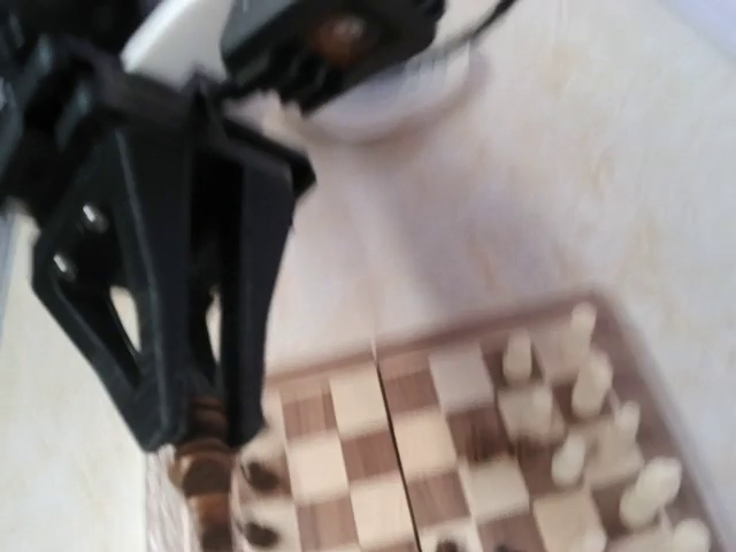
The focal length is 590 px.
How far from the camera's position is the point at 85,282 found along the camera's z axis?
0.530ft

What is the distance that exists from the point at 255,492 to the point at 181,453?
0.18 m

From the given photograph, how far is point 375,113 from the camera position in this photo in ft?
1.62

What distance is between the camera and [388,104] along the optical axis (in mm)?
498

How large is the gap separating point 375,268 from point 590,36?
0.35m

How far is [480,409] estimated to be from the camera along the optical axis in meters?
0.31

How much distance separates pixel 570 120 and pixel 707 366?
23.8 cm

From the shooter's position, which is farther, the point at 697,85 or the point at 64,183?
the point at 697,85

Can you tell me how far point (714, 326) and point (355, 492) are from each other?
0.809 ft

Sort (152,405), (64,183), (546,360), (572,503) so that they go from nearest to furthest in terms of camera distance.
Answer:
1. (152,405)
2. (64,183)
3. (572,503)
4. (546,360)

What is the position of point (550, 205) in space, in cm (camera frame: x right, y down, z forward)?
(13.8, -5.2, 41.8)

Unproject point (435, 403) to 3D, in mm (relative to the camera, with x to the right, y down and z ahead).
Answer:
(40, 69, 315)

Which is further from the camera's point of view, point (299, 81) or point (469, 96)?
point (469, 96)

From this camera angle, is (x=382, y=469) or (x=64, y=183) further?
(x=382, y=469)

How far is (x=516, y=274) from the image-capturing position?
0.39 meters

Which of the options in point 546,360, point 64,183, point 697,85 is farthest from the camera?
point 697,85

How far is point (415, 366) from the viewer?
329mm

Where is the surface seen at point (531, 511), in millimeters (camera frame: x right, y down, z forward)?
(84, 116, 272)

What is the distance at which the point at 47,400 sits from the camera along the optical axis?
0.38 meters

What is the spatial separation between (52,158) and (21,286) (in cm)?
36.0

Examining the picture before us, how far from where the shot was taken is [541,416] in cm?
28.3

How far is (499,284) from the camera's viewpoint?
38.4cm

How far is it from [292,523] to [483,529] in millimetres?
96
